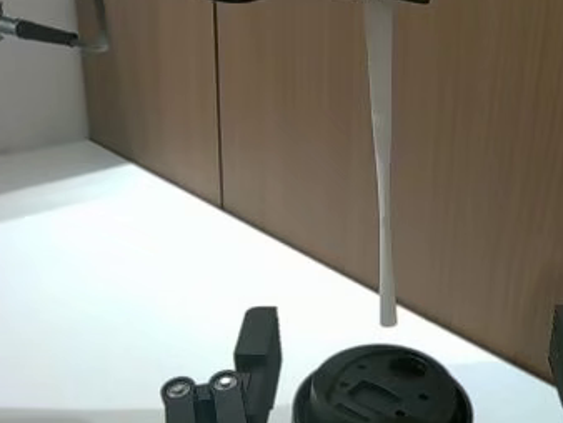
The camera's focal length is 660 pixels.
Who's farther from the camera here, the point at (x=285, y=114) or the point at (x=542, y=209)? the point at (x=285, y=114)
Locate the cup with one point. (x=383, y=410)
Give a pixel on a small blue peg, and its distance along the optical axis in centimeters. not in frame
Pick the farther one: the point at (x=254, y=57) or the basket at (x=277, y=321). no basket in view
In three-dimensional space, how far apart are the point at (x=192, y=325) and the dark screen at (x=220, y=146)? dark screen not visible
